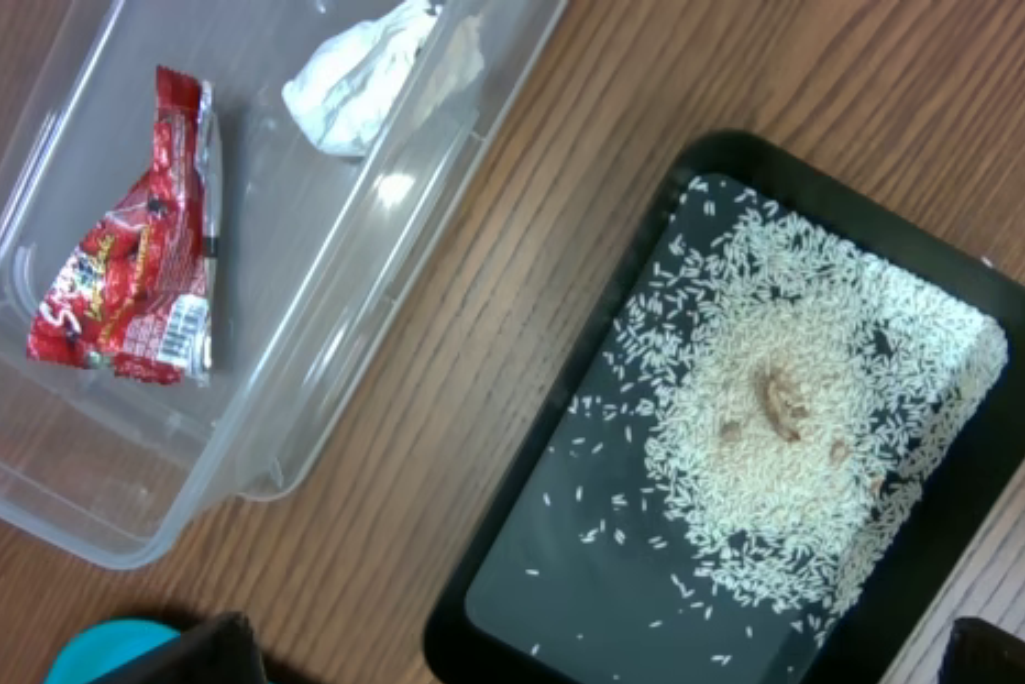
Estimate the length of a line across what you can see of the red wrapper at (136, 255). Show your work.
Physical span ≈ 13.1 cm
Edges: (114, 372), (173, 72)
Apparent span = √((173 − 114)² + (372 − 72)²) = 306 px
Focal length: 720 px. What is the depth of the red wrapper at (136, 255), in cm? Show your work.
Distance from the camera = focal length × physical span ÷ apparent span = 720 × 13.1 ÷ 306 = 30.8 cm
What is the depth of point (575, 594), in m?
0.351
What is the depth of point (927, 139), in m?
0.318
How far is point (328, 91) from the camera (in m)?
0.283
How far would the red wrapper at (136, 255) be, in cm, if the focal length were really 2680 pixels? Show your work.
Distance from the camera = focal length × physical span ÷ apparent span = 2680 × 13.1 ÷ 306 = 114.7 cm
